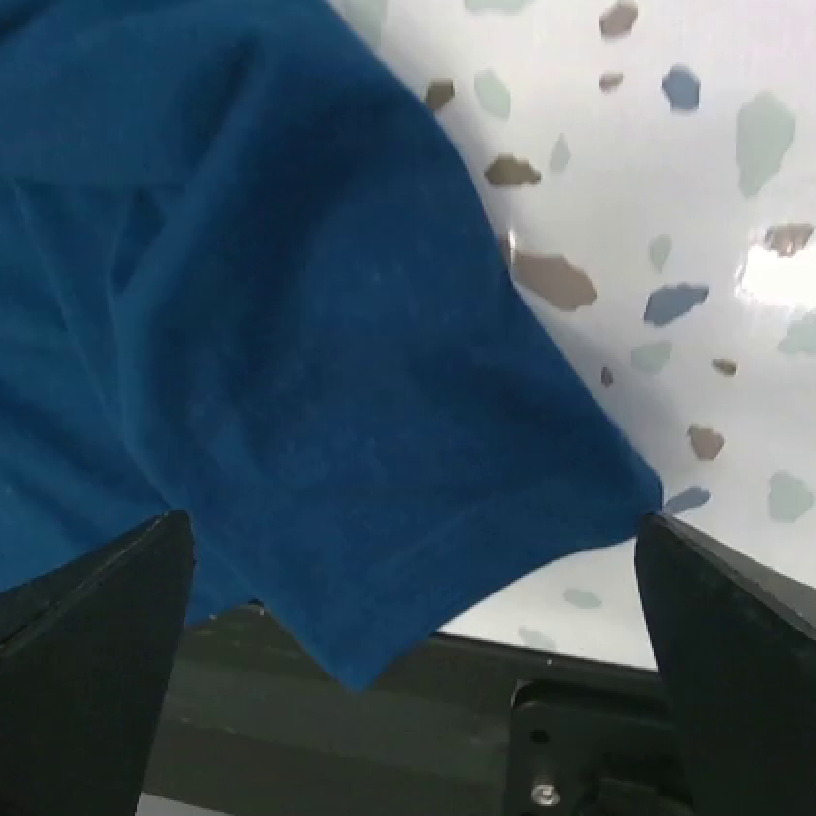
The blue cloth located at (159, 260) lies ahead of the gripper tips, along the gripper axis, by 7.6 cm.
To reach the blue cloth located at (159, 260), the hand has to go left.
